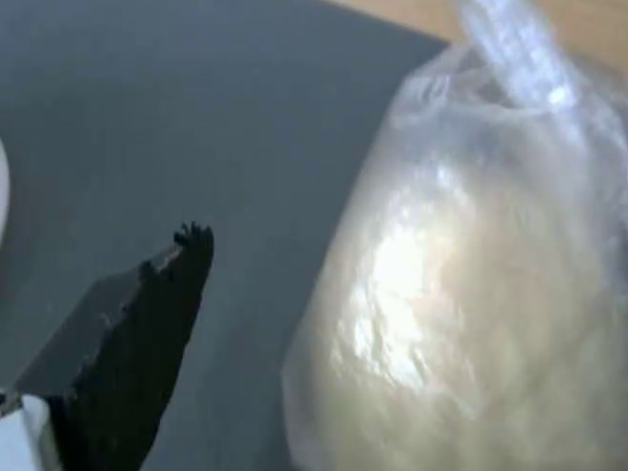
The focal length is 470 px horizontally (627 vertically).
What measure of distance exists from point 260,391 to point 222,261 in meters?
0.042

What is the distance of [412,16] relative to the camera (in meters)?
0.222

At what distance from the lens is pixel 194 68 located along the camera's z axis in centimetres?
23.0

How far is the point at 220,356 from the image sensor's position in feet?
0.480

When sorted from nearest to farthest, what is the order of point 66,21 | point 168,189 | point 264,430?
point 264,430, point 168,189, point 66,21

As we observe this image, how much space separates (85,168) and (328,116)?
10.3 centimetres

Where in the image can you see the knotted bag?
(502, 348)

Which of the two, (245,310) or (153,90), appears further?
(153,90)

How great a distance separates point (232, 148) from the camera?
19.5 centimetres

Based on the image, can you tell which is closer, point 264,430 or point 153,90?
point 264,430

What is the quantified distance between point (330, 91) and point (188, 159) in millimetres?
63

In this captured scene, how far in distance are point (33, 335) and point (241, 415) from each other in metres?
0.080

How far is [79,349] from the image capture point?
3.26 inches

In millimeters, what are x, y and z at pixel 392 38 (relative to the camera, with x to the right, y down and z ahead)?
(37, -69, 215)

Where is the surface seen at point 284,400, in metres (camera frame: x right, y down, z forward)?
(-0.008, 0.035, 0.132)

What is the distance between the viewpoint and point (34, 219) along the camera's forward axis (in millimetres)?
196

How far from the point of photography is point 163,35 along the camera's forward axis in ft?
0.821

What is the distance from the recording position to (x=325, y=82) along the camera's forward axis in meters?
0.207
